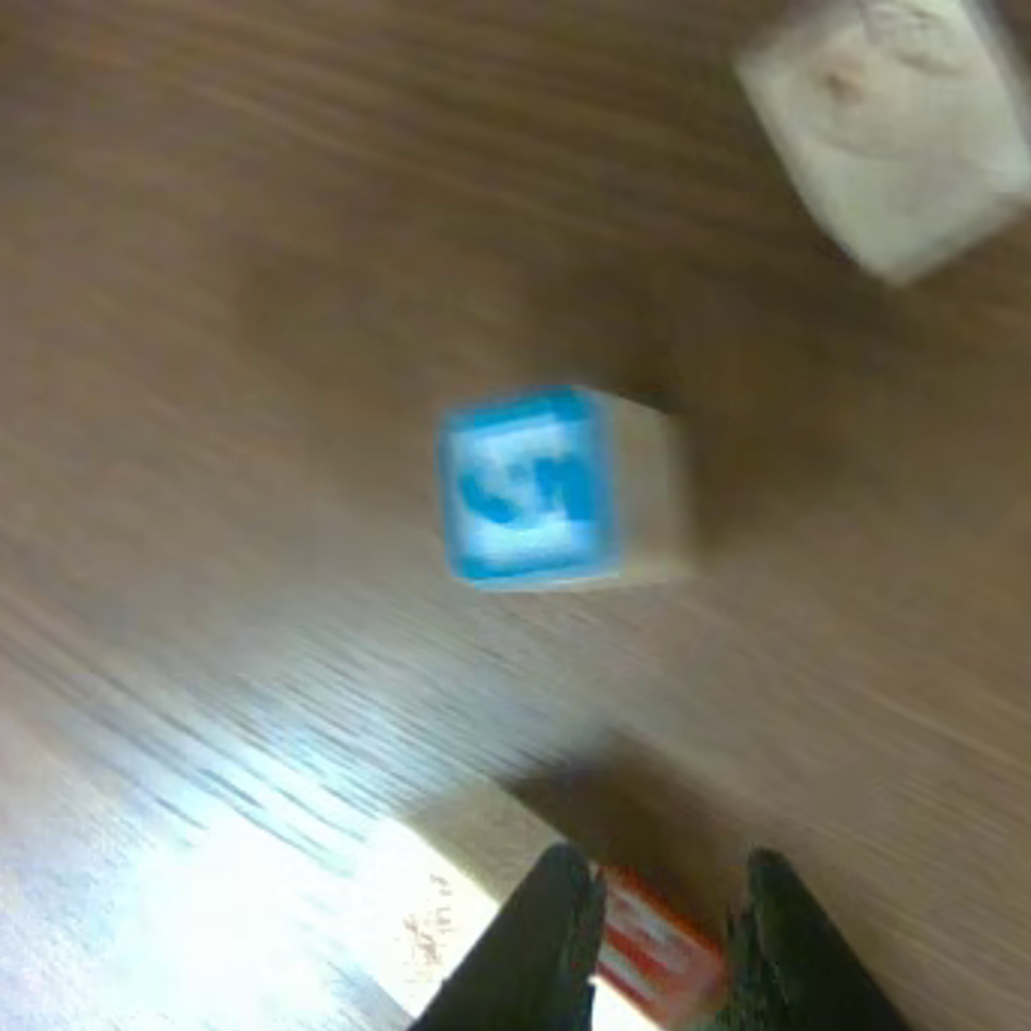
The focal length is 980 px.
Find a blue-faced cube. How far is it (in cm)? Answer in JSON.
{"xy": [563, 479], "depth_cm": 15.9}
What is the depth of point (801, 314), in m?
0.17
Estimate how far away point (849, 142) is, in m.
0.14
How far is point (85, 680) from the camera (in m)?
0.26
